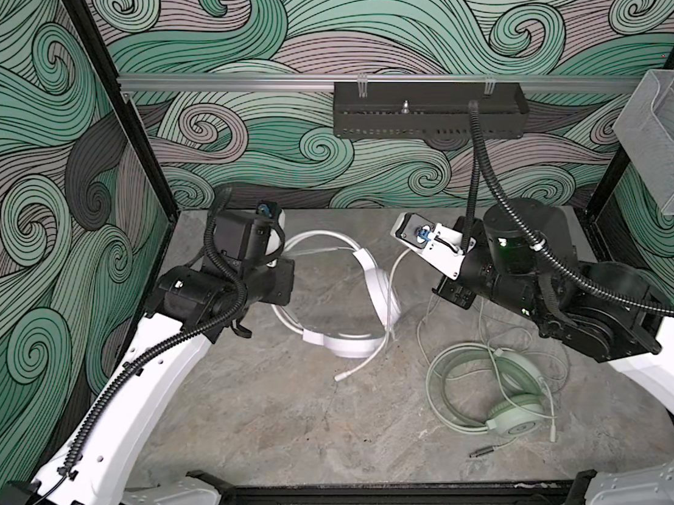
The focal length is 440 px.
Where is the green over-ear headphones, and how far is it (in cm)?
(519, 412), 78.6 cm
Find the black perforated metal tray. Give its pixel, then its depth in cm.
(436, 110), 98.0 cm
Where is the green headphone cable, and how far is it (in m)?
(433, 372), 0.931 m
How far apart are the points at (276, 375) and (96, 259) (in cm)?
45.5
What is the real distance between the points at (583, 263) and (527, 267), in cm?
7.4
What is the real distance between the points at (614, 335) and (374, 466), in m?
0.578
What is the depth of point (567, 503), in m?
0.670
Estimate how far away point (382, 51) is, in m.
0.945
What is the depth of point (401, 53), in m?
0.950
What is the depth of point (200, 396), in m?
0.902
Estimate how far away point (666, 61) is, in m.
0.961
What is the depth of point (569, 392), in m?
0.911
